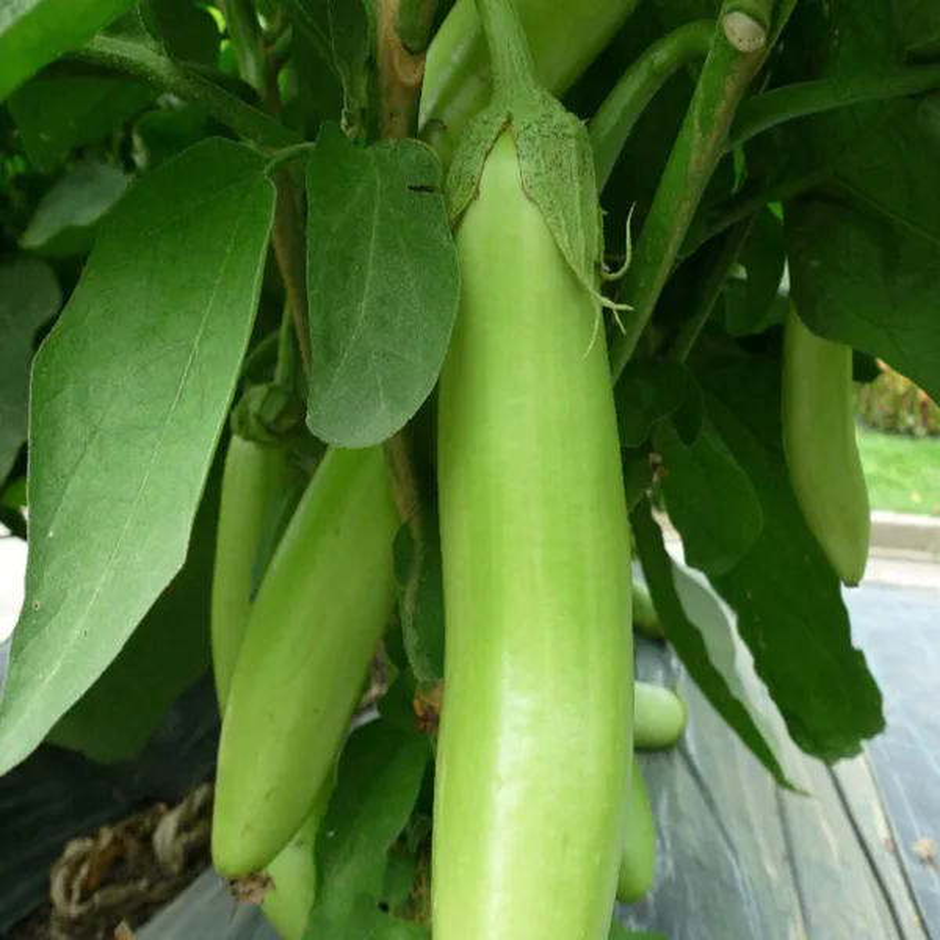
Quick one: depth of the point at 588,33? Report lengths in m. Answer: 0.609 metres
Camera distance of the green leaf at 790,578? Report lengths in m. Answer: 0.874 metres
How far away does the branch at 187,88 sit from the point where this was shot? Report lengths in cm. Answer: 63.7 centimetres
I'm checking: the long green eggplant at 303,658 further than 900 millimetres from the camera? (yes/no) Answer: No
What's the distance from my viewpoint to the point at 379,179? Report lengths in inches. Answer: 21.8 inches
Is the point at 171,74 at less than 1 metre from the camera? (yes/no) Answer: Yes
